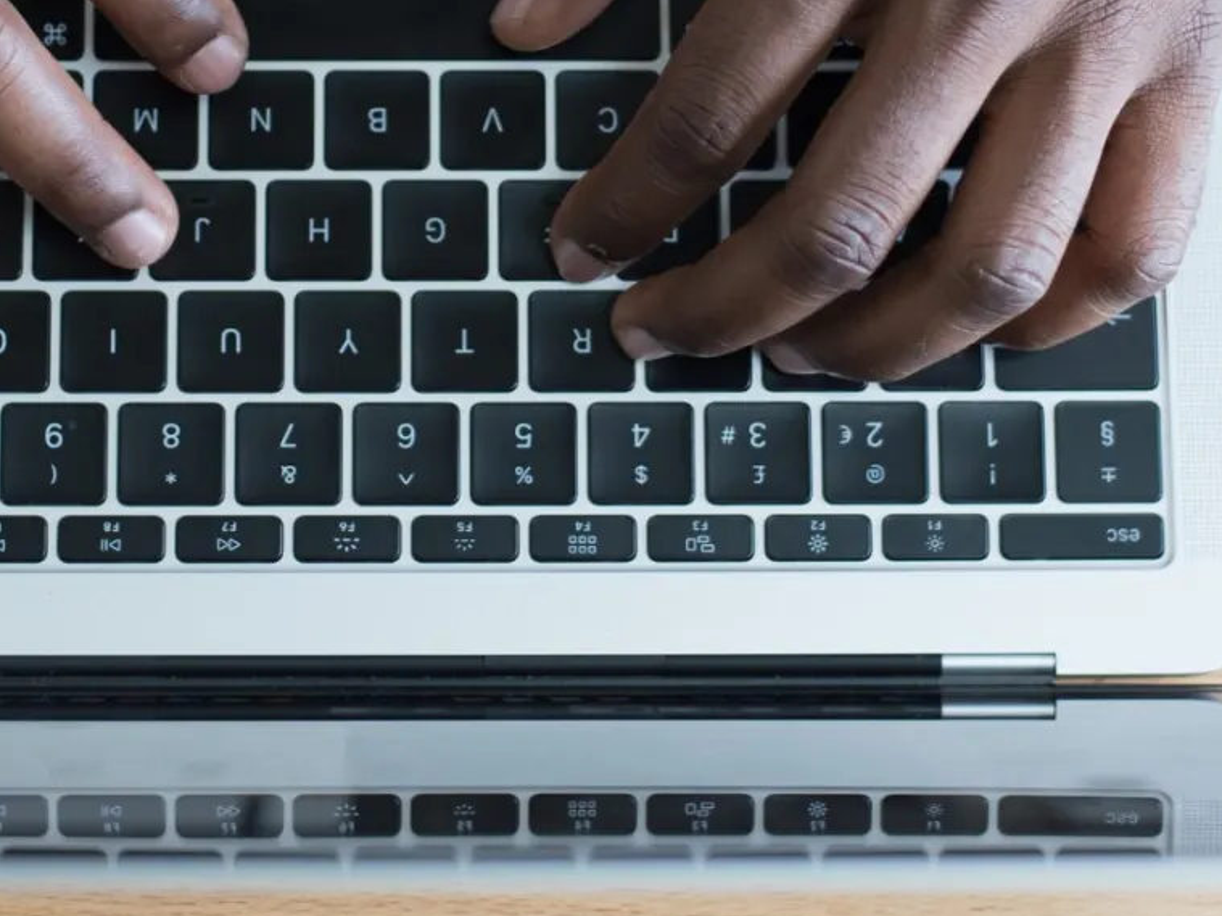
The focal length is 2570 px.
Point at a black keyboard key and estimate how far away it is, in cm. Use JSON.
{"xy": [403, 15], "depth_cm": 42.0}
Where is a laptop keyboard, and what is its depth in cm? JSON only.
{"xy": [248, 334], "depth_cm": 41.3}
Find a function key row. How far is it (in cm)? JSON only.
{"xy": [311, 538], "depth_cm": 41.0}
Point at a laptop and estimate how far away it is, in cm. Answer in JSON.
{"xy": [305, 343], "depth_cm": 41.3}
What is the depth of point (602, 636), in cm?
40.9
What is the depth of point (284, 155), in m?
0.416
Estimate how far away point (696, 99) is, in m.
0.395
